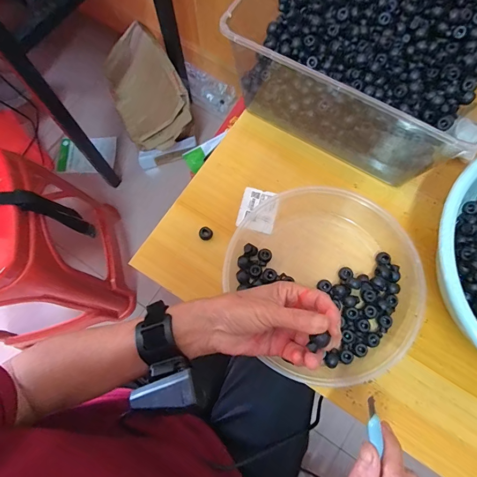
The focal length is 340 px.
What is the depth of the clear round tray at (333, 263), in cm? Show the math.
Edges: (222, 287), (426, 287)
Actual size ≈ 24.5 cm
Size in pixels = 426 - 222 = 204 px
Distance = focal length * actual size / size in pixels = 340 * 24.5 / 204 = 40.8 cm
